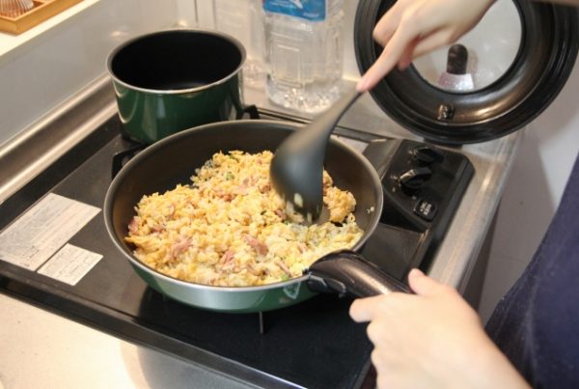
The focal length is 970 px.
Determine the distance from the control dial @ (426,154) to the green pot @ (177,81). My estimate is 0.312 meters.
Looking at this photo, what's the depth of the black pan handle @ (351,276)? 0.786 meters.
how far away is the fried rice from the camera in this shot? 0.943 meters from the camera.
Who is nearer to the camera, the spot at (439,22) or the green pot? The spot at (439,22), by the look of it.
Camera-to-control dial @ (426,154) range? About 1.034 meters.
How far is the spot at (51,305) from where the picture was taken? 0.914 meters, roughly.
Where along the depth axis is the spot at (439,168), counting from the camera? About 1.043 meters from the camera.
